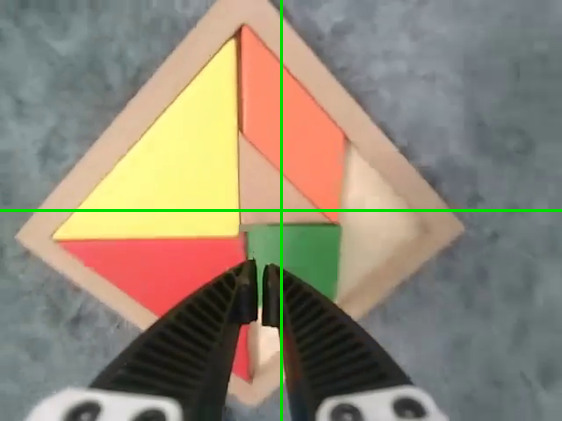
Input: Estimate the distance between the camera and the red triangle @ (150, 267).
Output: I'd say 15.7 cm.
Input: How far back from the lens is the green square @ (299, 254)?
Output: Roughly 16.3 cm.
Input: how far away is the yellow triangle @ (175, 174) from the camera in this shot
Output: 14.8 cm, roughly.
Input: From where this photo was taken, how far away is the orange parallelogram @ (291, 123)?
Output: Looks like 14.6 cm.
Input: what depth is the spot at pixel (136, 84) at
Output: Estimated at 14.8 cm.
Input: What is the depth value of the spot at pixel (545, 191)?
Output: Close to 17.4 cm.
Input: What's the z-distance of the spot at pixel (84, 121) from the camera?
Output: I'd say 15.1 cm.
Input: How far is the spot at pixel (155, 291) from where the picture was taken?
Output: The depth is 16.1 cm.
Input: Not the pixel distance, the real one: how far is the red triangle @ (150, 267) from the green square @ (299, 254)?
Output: 6.0 cm
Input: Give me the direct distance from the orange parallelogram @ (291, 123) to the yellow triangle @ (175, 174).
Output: The distance is about 4.7 cm.
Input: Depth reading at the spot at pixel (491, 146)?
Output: I'd estimate 16.6 cm.
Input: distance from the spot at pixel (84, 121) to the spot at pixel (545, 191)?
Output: Roughly 19.3 cm in a straight line.
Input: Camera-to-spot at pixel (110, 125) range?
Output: Approximately 14.4 cm.
